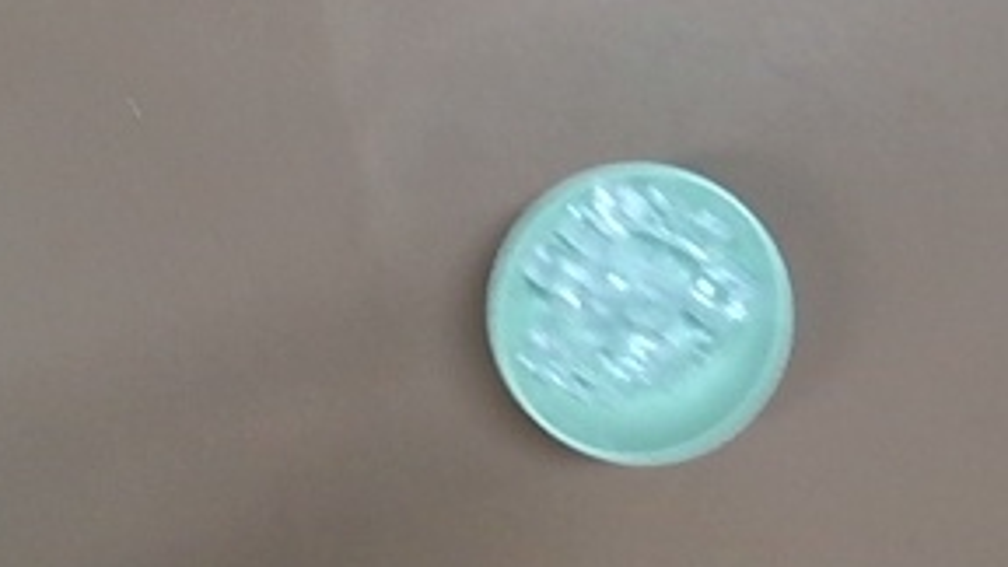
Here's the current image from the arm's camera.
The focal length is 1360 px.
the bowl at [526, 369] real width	139 millimetres.
